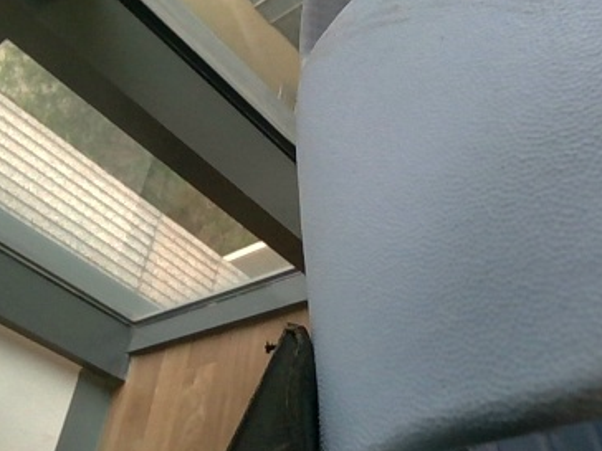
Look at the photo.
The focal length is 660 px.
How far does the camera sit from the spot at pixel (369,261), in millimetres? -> I'd estimate 76 millimetres.
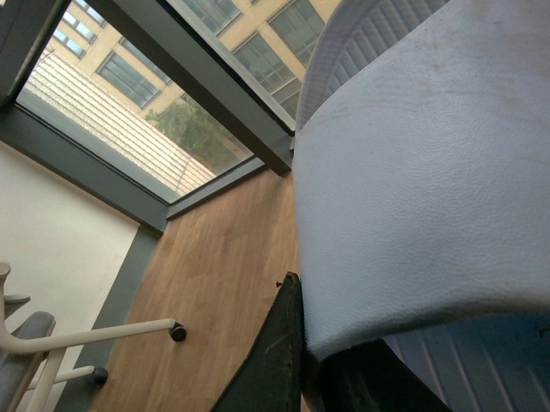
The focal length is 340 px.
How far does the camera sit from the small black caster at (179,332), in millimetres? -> I'd estimate 1138 millimetres.
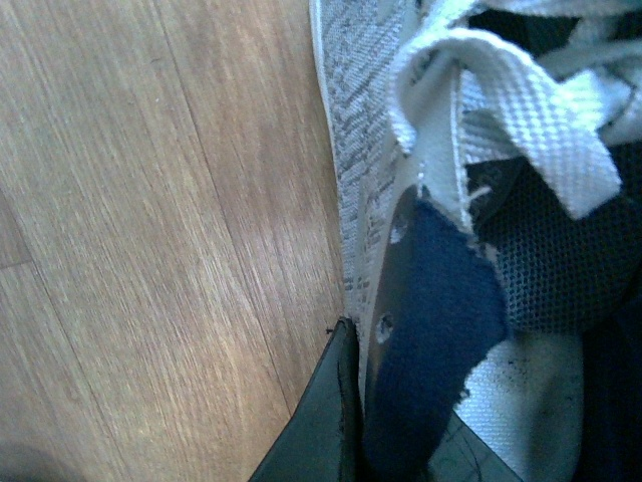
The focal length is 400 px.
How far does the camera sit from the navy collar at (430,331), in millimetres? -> I'd estimate 58 millimetres.
